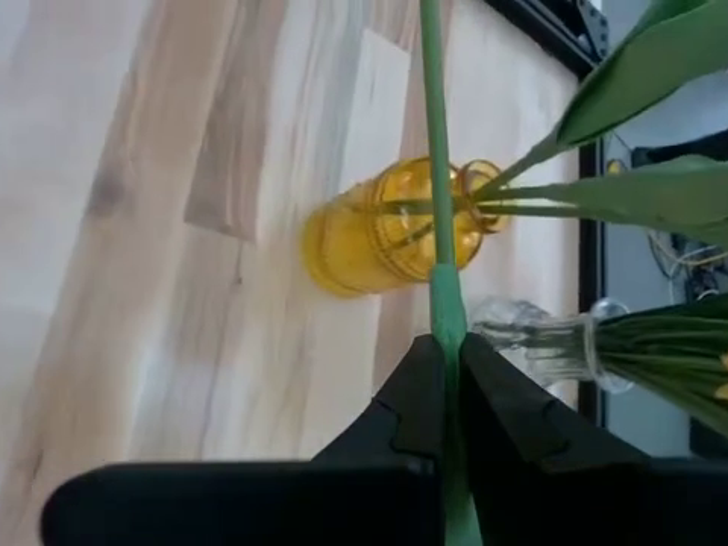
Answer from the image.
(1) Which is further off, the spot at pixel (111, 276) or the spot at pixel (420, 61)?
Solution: The spot at pixel (420, 61)
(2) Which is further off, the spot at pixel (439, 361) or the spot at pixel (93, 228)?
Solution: The spot at pixel (93, 228)
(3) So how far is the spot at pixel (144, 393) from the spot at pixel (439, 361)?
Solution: Approximately 0.203 m
